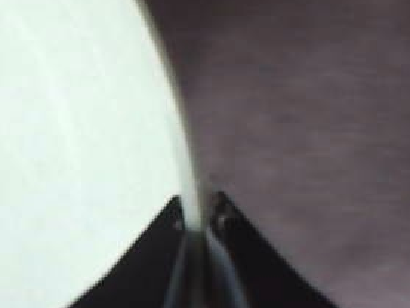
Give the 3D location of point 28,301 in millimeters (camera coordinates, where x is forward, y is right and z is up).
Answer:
(169, -43, -36)

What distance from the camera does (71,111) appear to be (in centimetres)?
15.3

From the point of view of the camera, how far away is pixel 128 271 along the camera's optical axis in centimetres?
10.0

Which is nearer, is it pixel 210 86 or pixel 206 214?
pixel 206 214

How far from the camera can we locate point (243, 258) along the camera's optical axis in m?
0.105

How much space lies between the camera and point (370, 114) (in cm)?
22.8

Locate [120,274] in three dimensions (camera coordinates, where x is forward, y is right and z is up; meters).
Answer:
(0.099, -0.012, -0.017)

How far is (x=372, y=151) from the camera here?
8.98 inches

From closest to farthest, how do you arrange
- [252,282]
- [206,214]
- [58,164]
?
[252,282], [206,214], [58,164]

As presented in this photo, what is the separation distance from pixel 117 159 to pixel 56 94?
2.1 centimetres

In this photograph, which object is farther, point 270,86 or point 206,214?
point 270,86

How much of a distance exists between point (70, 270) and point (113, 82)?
48 mm

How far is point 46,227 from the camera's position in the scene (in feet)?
0.536

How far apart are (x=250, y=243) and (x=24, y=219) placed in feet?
0.246

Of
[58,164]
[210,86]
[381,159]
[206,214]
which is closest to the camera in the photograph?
[206,214]

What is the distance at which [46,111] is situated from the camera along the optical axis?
15.5 cm

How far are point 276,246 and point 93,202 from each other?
4.00 inches

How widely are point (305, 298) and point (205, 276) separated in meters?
0.027

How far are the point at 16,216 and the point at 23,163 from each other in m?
0.014

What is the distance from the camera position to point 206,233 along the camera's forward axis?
0.115m

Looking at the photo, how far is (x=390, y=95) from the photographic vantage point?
0.226 metres

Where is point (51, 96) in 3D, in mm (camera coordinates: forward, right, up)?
(154, -36, 13)

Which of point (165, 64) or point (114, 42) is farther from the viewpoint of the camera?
point (114, 42)
